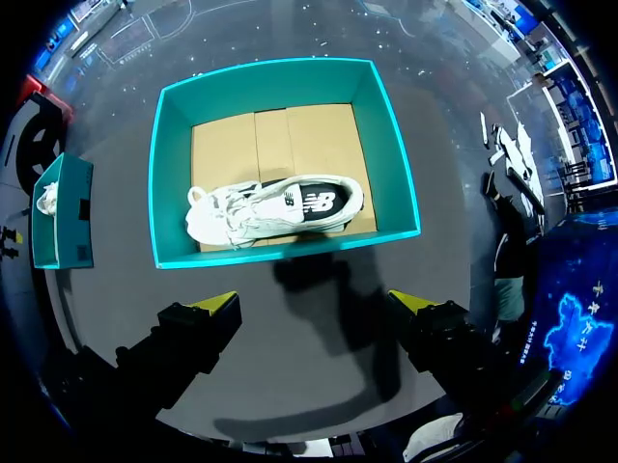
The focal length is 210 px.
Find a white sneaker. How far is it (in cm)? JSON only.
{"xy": [238, 214], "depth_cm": 28.0}
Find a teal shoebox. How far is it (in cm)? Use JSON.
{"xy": [265, 86], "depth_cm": 30.1}
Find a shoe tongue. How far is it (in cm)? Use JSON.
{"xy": [284, 206], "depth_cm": 27.1}
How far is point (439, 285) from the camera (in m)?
0.40
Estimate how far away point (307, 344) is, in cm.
36.4
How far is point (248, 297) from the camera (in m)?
0.36
